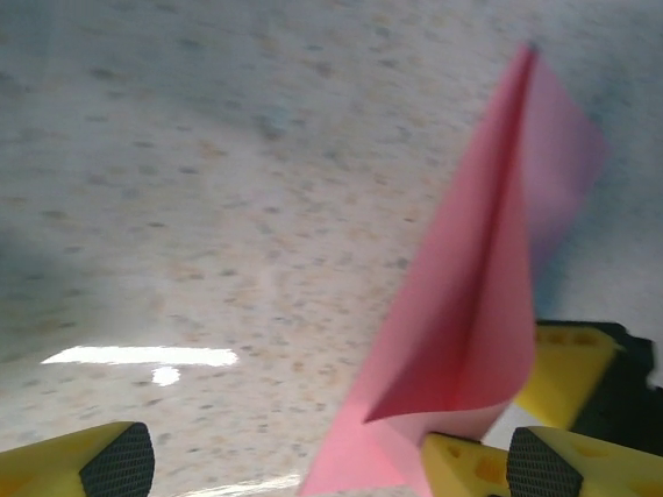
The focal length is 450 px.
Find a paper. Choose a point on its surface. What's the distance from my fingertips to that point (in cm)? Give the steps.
Where the fingertips would meet: pixel (329, 445), depth ≈ 9.3 cm
Paper: pixel (448, 363), depth ≈ 20.9 cm
Forward = object depth − fingertip depth = 20.9 − 9.3 = 11.6 cm
Right of the fingertips ≈ 5.6 cm
Down from the fingertips ≈ 0.5 cm
Distance = √(forward² + right² + down²) = √(11.6² + 5.6² + 0.5²) = 12.9 cm
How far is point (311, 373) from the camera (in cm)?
15.8
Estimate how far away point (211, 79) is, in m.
0.10
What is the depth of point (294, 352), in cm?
15.0
